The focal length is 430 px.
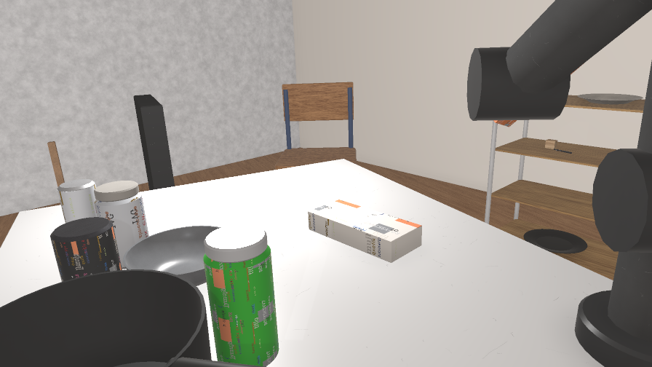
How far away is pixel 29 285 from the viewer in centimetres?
65.4

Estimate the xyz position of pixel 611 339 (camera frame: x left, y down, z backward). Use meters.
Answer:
(-0.290, 0.158, -0.439)

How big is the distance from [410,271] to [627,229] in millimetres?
302

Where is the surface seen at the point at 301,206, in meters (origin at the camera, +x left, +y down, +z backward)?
(0.052, 0.049, -0.927)

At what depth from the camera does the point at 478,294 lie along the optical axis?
23.08 inches

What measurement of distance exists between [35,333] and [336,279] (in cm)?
36.9

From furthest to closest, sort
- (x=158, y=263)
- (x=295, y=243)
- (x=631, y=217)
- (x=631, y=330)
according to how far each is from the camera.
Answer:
1. (x=295, y=243)
2. (x=158, y=263)
3. (x=631, y=330)
4. (x=631, y=217)

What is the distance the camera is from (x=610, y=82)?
2.421m

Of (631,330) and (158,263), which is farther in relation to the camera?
(158,263)

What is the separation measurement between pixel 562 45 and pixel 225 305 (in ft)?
1.529

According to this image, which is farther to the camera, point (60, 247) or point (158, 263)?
point (158, 263)

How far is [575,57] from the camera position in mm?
499

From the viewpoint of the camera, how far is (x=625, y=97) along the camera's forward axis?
1634mm

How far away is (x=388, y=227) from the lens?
2.346ft

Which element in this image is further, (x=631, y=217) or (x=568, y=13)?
(x=568, y=13)

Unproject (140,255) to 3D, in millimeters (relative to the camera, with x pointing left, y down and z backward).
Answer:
(285, 112, -667)

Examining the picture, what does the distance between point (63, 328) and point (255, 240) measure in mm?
215

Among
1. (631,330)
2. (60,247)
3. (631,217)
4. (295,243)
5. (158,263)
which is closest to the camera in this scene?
(631,217)

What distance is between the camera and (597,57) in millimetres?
2443

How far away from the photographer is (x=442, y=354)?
47.7 centimetres

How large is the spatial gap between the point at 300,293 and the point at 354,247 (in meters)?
0.158

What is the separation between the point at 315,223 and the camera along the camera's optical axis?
791mm

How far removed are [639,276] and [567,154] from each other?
4.774 ft
